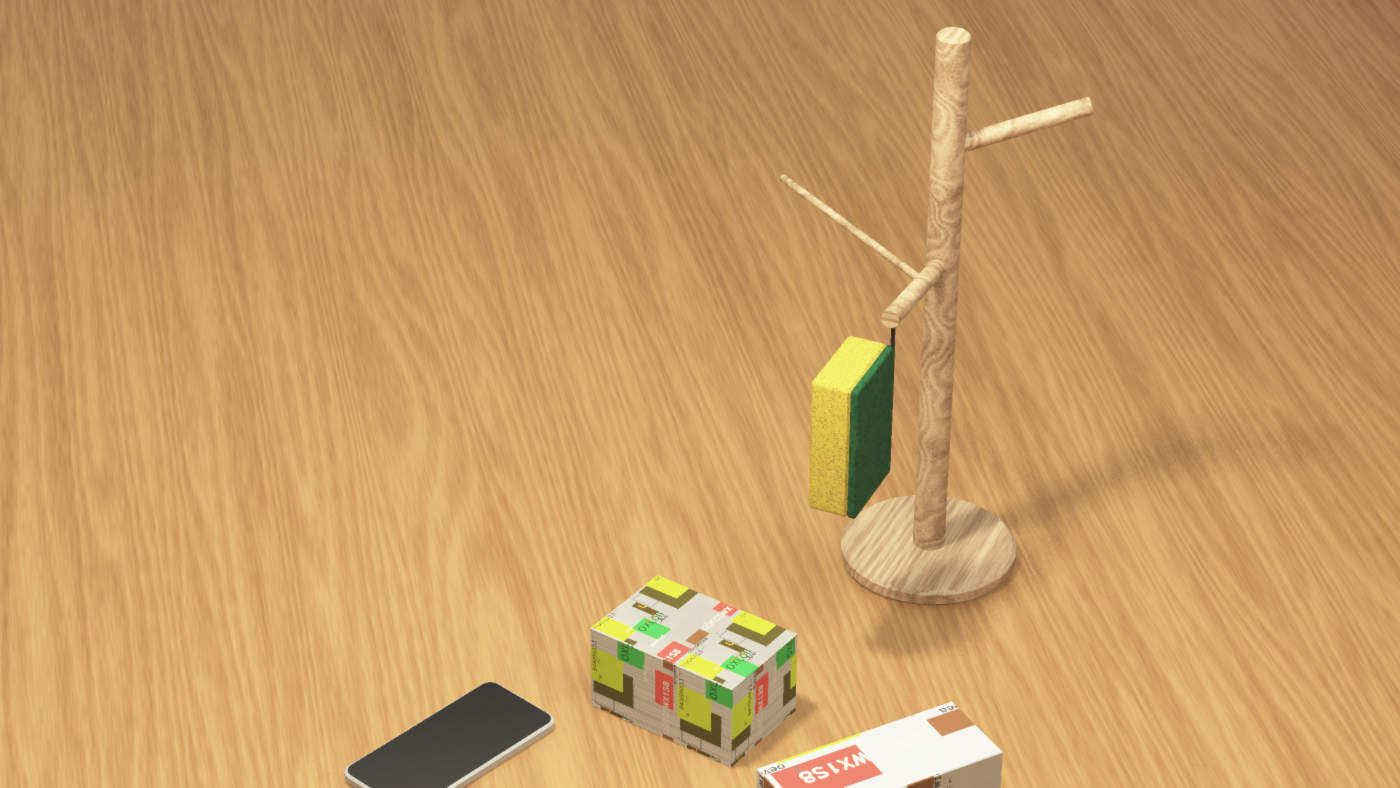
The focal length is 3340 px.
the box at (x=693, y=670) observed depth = 2.33 meters
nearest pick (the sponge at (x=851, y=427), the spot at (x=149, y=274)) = The sponge at (x=851, y=427)
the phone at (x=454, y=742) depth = 2.36 meters
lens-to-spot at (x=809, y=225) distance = 3.01 meters
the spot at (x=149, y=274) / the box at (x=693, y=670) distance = 0.83 meters
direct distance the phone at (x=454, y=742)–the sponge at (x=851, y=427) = 0.36 meters
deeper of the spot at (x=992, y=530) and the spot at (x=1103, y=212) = The spot at (x=1103, y=212)
